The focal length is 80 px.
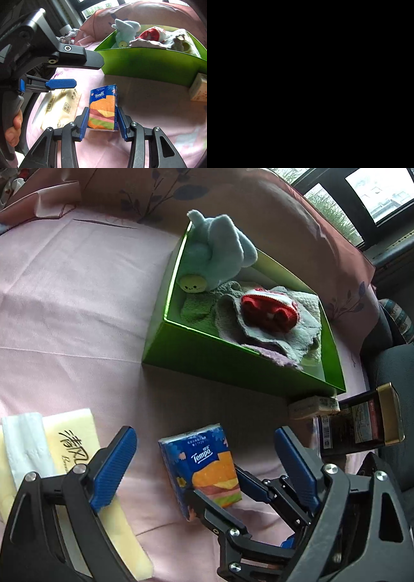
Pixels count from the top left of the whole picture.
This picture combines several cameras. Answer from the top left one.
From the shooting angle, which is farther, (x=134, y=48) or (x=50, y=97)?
(x=50, y=97)

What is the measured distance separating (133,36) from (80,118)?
225 mm

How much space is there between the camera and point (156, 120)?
94mm

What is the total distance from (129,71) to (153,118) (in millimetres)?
100

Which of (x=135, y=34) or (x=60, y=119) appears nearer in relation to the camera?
(x=60, y=119)

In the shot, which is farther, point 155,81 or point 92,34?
point 92,34

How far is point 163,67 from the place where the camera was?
4.02 inches

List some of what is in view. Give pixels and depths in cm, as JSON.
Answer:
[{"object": "pink sheet", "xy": [148, 103], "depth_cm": 11.6}, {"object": "Tempo tissue pack", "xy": [103, 107], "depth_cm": 11.0}]

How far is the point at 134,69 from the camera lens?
141 mm

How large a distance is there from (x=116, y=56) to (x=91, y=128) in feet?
0.419

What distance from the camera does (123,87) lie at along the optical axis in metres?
0.159

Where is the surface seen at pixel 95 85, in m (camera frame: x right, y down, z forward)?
(-0.019, -0.006, 0.192)

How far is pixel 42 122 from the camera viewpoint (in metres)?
0.104

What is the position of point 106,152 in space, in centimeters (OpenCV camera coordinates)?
(0.5, 9.7, 9.3)

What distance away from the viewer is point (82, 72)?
0.251 m

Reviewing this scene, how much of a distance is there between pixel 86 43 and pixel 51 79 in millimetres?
401

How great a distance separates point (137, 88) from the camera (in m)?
0.142

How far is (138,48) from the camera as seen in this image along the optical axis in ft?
0.333
